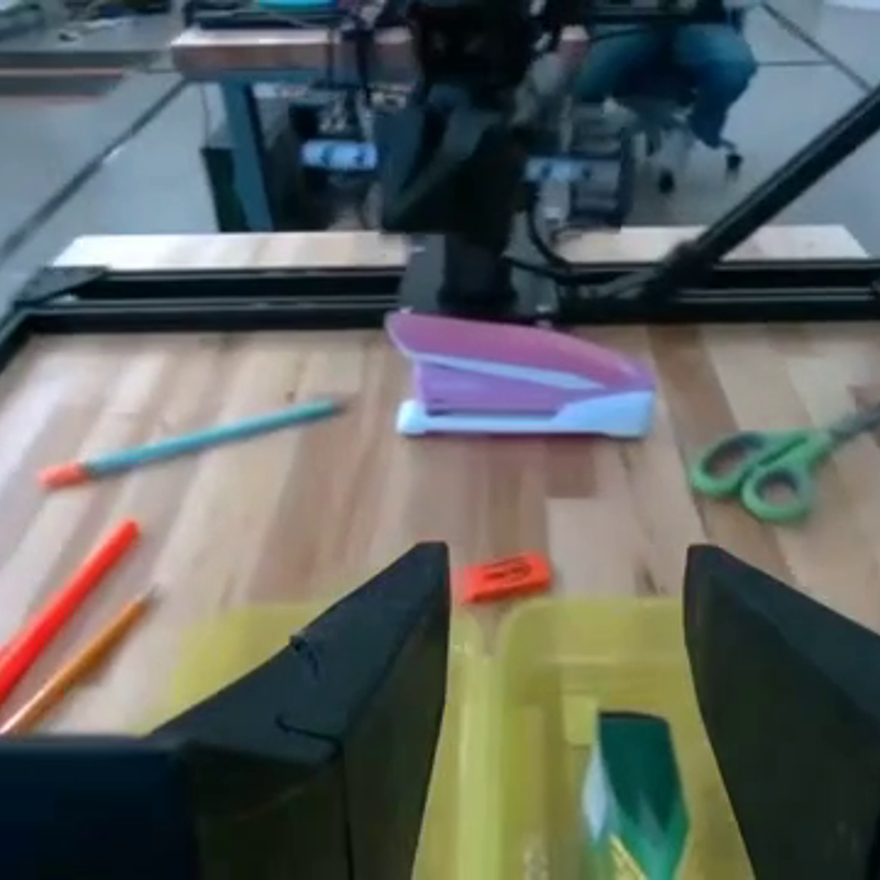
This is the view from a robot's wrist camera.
Query: Which is the more faraway one, the orange pen near (6, 668) or the pink stapler near (507, 377)?
[A] the pink stapler [B] the orange pen
Result: [A]
Query: Estimate the actual length of the pink stapler near (507, 377).
[A] 8.4 centimeters [B] 15.0 centimeters
Result: [B]
Query: Is the width of the pink stapler near (507, 377) above 3.2 centimeters?
[A] Yes [B] No
Result: [A]
